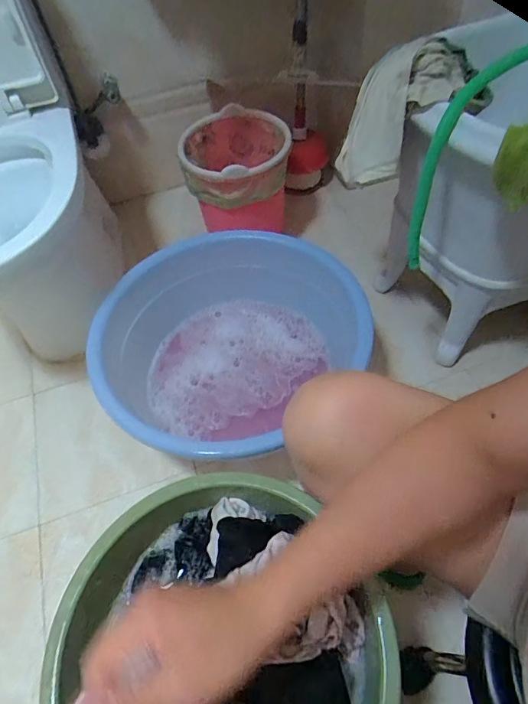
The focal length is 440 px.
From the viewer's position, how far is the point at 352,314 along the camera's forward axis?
975mm

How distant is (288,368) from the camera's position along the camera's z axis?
930 millimetres

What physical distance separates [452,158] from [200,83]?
833 mm

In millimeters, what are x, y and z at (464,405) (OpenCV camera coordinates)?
(158, 42, 346)

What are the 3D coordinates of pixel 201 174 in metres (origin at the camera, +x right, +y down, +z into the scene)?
(-0.136, -0.386, 0.958)

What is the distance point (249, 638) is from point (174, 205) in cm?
132.7

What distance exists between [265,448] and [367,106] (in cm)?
53.9

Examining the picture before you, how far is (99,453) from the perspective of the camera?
884mm

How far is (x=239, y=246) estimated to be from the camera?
0.94 meters

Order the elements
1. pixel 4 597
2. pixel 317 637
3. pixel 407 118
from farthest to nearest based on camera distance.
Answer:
pixel 4 597 > pixel 407 118 > pixel 317 637

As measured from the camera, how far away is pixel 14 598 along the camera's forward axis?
739mm

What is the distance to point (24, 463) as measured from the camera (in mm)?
880

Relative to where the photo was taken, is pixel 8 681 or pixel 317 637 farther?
pixel 8 681

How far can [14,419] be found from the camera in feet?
3.08

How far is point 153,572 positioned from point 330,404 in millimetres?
297

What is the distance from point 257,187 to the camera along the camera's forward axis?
39.03 inches

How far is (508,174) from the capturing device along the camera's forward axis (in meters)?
0.57

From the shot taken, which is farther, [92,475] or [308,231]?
[308,231]

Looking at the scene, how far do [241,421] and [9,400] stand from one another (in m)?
0.52

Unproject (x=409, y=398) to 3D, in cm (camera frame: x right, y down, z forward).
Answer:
(13.8, 4.4, 41.8)

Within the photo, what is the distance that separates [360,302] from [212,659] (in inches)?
31.16

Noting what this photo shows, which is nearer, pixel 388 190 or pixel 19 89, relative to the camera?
pixel 19 89

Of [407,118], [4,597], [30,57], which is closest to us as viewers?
[407,118]
